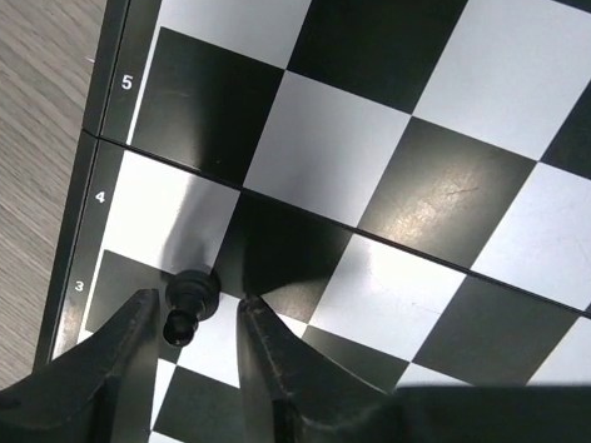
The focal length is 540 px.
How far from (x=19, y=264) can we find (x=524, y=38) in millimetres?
160

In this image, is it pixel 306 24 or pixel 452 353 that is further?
pixel 452 353

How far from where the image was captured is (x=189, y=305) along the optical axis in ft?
0.48

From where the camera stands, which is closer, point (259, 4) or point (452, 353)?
point (259, 4)

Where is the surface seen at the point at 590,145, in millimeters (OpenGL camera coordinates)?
(66, 17, -136)

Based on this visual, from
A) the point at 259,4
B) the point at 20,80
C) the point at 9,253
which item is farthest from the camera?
the point at 9,253

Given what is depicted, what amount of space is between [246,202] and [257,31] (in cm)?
4.3

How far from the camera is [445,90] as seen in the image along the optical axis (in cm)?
13.1

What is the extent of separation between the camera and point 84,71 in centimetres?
14.6

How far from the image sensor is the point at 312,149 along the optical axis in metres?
0.14

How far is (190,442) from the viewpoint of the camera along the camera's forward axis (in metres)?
0.18

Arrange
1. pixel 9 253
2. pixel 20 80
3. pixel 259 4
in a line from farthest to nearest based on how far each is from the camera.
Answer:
pixel 9 253, pixel 20 80, pixel 259 4

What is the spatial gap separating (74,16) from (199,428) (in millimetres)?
134

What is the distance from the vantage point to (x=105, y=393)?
0.237 ft

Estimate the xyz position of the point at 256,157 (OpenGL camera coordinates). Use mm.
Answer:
(-11, 16, -139)

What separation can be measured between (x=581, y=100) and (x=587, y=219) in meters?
0.03

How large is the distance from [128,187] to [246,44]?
0.161 feet

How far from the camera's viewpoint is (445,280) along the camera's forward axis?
0.497 feet

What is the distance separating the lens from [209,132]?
13.6 centimetres

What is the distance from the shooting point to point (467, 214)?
143 mm

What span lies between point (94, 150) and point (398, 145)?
7.8 cm

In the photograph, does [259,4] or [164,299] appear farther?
[164,299]

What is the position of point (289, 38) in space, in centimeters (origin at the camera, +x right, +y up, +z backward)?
(-0.2, 4.2, -12.7)
